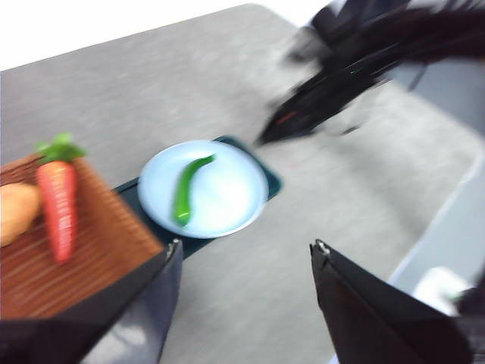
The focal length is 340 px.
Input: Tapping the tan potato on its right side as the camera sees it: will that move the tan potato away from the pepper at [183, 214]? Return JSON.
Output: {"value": "yes"}
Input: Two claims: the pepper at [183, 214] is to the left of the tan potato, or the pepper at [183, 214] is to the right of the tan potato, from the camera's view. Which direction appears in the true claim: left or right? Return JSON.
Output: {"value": "right"}
